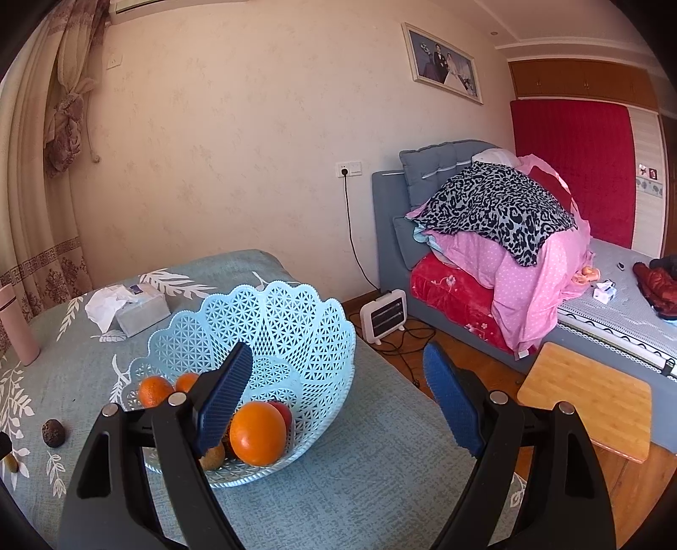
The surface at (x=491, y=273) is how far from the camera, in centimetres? 103 centimetres, roughly.
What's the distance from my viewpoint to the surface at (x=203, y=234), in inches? 46 inches, roughly.
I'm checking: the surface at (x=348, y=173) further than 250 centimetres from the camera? No
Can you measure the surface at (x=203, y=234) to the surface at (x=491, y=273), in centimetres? They're about 138 centimetres apart.
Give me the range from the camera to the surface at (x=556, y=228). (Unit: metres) Looks like 0.79 metres.
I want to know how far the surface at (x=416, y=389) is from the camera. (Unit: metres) The camera is 0.20 metres from the surface at (x=416, y=389).
